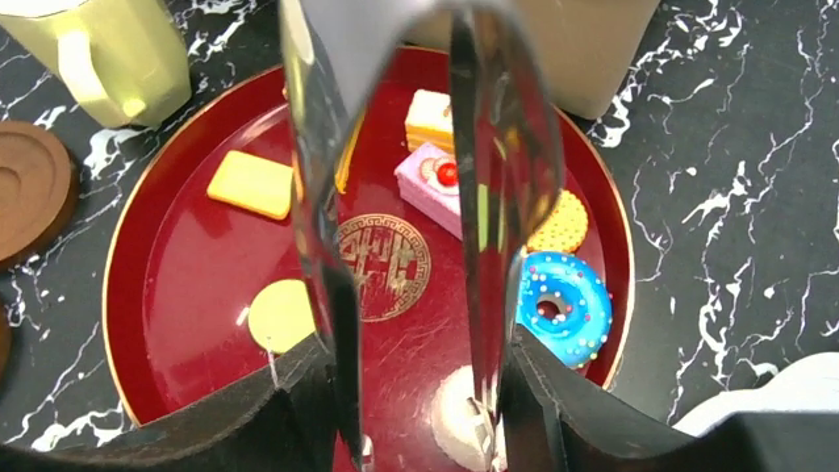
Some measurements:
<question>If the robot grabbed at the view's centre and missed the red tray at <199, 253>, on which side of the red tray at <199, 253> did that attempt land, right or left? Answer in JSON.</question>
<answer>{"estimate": "right"}</answer>
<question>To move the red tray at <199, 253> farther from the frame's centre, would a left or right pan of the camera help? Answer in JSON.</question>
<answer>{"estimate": "right"}</answer>
